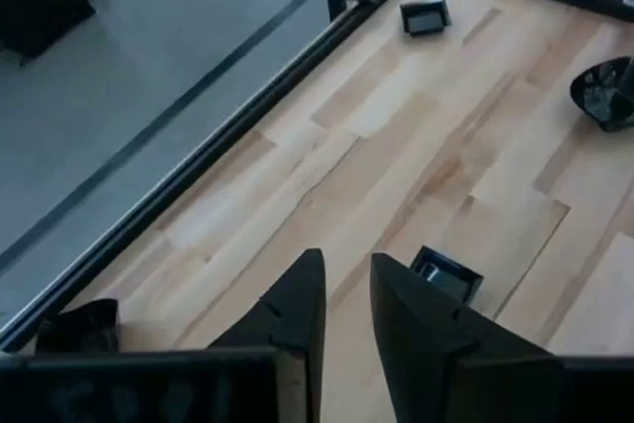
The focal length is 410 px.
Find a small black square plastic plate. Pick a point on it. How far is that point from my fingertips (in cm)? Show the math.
Where the fingertips would meet: pixel (351, 269), depth: about 11.0 cm
Small black square plastic plate: pixel (443, 272), depth: about 39.0 cm
Ahead = object depth - fingertip depth = 39.0 - 11.0 = 28.0 cm
Right of the fingertips: about 11.4 cm
Down from the fingertips: about 5.2 cm
Total distance = sqrt(ahead^2 + right^2 + down^2) = sqrt(28.0^2 + 11.4^2 + 5.2^2) = 30.7 cm
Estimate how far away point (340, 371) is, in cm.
37.4
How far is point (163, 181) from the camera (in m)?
0.508
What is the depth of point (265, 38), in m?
2.014
